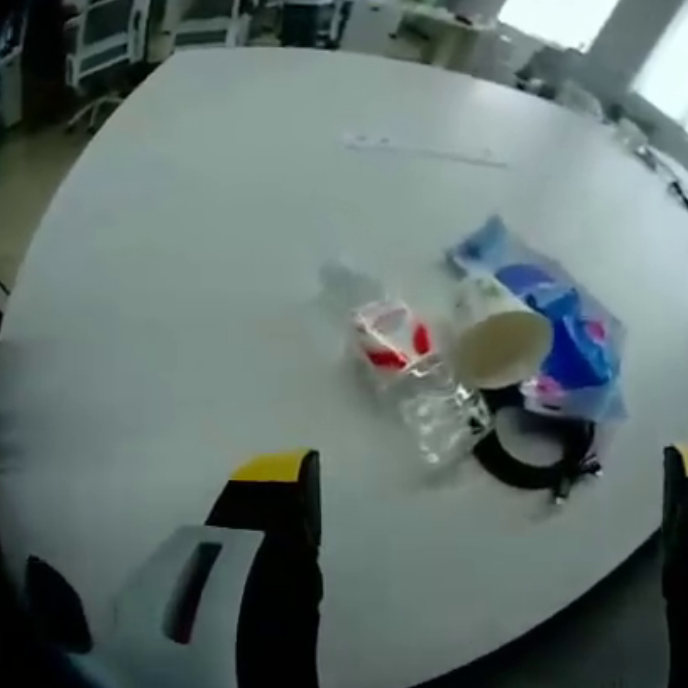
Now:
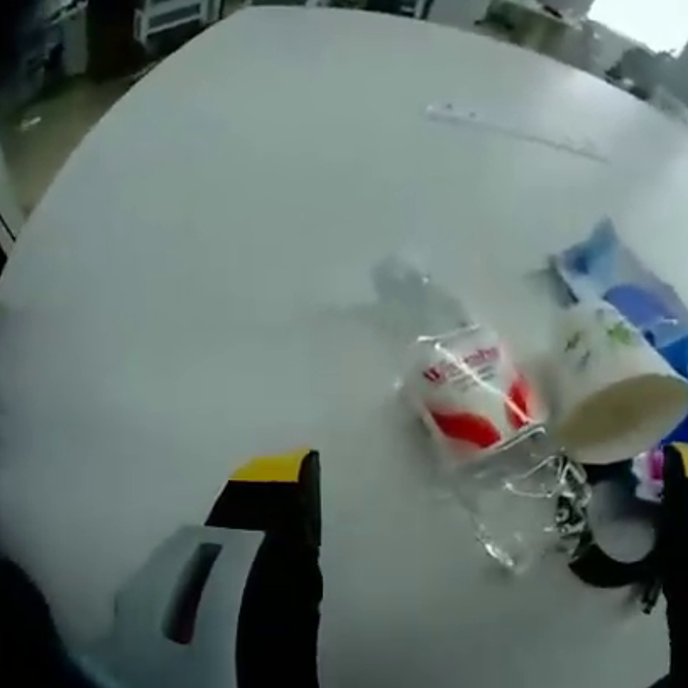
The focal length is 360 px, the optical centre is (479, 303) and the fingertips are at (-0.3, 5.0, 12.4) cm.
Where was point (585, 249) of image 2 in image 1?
[477, 240]
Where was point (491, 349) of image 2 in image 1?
[399, 310]
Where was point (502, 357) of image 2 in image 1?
[409, 315]
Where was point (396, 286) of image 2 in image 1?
[334, 278]
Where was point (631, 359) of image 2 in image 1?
[496, 306]
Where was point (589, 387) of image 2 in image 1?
[465, 328]
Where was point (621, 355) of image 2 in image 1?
[489, 305]
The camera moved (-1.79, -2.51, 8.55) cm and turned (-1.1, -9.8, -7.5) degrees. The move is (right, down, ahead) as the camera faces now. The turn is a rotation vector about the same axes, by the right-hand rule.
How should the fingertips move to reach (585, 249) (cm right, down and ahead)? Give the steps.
Match in image 1: (477, 240)
Lens distortion: too large to triangulate
Estimated depth ≈ 28.9 cm
Right of the camera ≈ 8.9 cm
Down from the camera ≈ -4.5 cm
From the fingertips = (right, down, depth) - fingertips = (8.9, -4.5, 28.9) - (-0.3, 5.0, 12.4) = (9.2, -9.5, 16.5) cm
Would the fingertips close on that exact spot? no
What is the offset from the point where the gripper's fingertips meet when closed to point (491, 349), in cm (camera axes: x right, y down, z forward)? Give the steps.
Match in image 1: (399, 310)
Lens distortion: small
Without the rotation = (399, 310) rotated by (1.1, 9.8, 7.5) degrees = (462, 297)
Parallax in y = 297 - 349 = -52 px
Pixels from centre = 297 - 303 = -6 px
Depth = (focal length * move down - pixels from centre * move ahead) / parallax = (360 * (-2.51) - (-6) * 8.55) / (-52) = (-903.6 - (-51.3)) / (-52) = -852.3 / (-52) = 16.4 cm
Right of the camera = (x - centre x) * depth / focal length = (491 - 479) * 16.4 / 360 = 0.5 cm
Down from the camera = (y - centre y) * depth / focal length = (349 - 303) * 16.4 / 360 = 2.1 cm
From the fingertips = (right, down, depth) - fingertips = (0.5, 2.1, 16.4) - (-0.3, 5.0, 12.4) = (0.8, -2.9, 4.0) cm
Would the fingertips close on that exact spot? no
